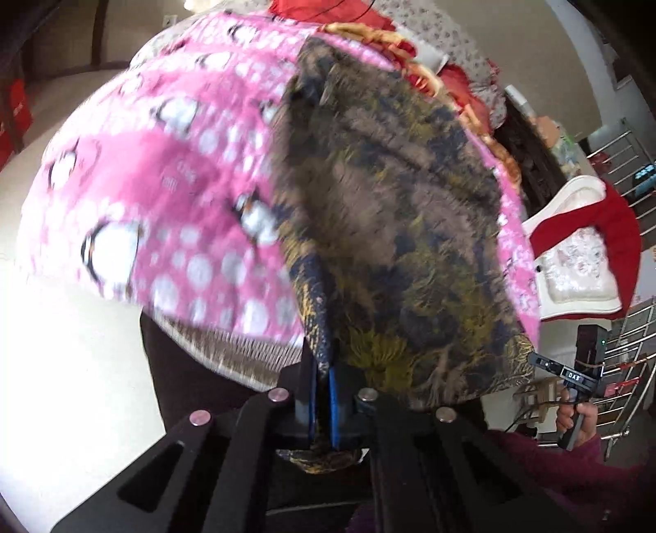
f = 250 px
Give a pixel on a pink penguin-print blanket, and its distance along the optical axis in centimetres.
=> (156, 163), 14.1 cm
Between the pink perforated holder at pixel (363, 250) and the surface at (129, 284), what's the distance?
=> pink perforated holder not found
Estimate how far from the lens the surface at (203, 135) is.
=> 17.4 cm
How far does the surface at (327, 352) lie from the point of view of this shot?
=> 10.0 cm
